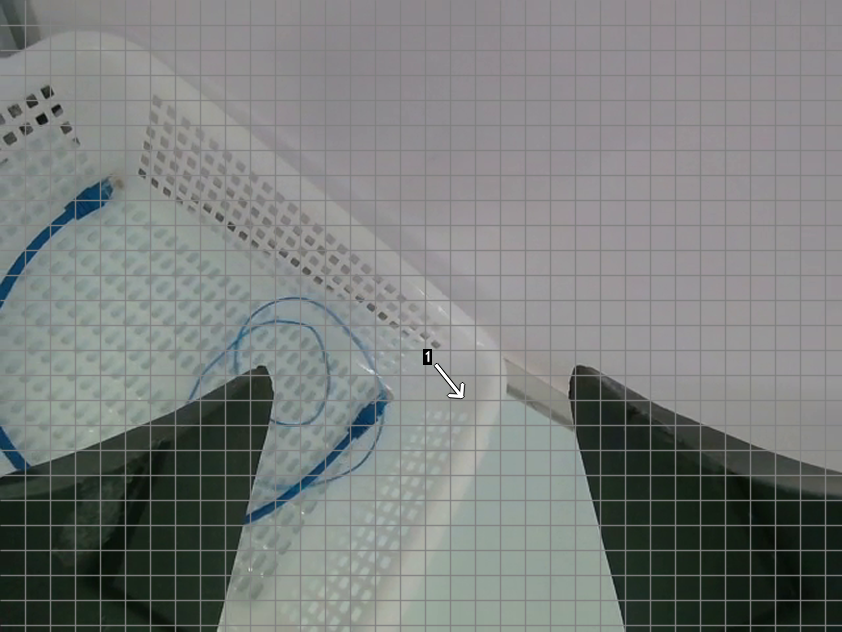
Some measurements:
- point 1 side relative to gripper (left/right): right
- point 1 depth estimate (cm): 35.3
